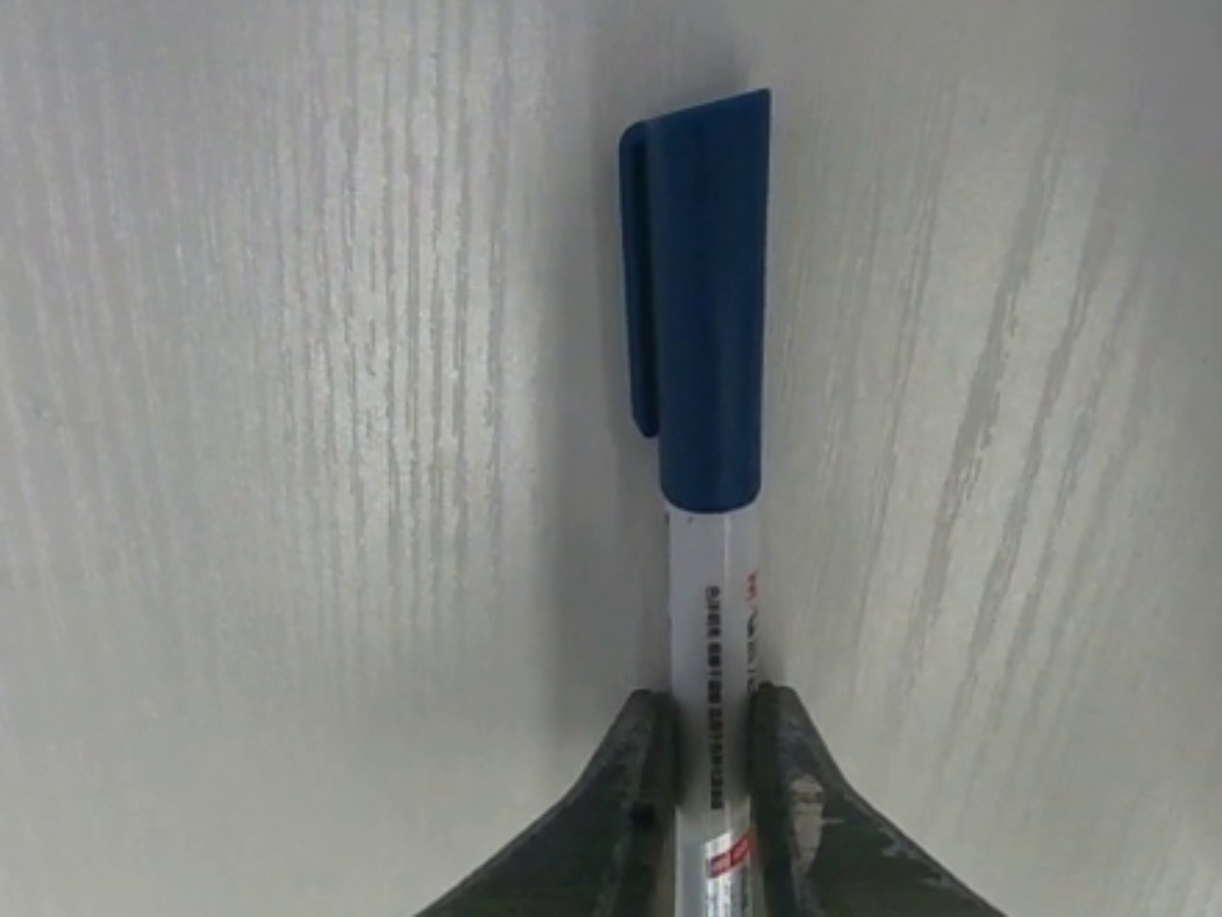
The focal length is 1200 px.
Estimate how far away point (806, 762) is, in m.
0.12
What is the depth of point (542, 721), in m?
0.15
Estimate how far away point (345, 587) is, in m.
0.14
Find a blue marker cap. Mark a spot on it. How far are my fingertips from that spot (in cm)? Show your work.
Where the fingertips would meet: pixel (714, 715), depth ≈ 14.9 cm
Blue marker cap: pixel (690, 151), depth ≈ 11.4 cm
Forward = object depth - fingertip depth = 11.4 - 14.9 = -3.5 cm
Right of the fingertips ≈ -0.2 cm
Down from the fingertips ≈ -5.8 cm
Straight-line distance = sqrt(forward^2 + right^2 + down^2) = sqrt((-3.5)^2 + (-0.2)^2 + (-5.8)^2) = 6.8 cm
